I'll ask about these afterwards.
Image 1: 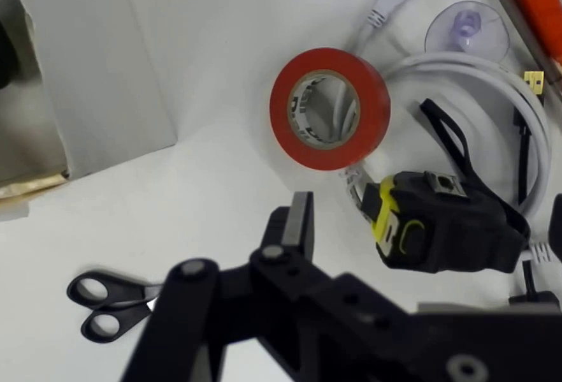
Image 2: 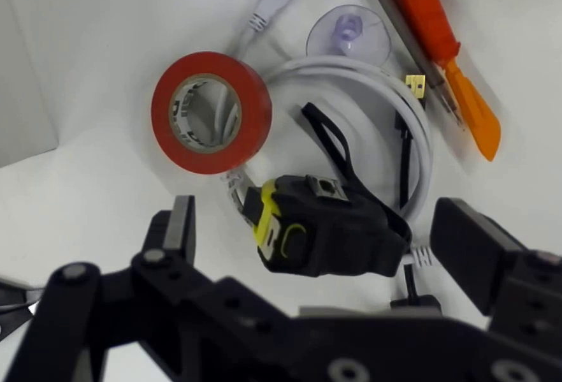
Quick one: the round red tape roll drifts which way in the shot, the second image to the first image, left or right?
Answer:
right
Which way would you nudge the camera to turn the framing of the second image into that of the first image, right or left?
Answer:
left
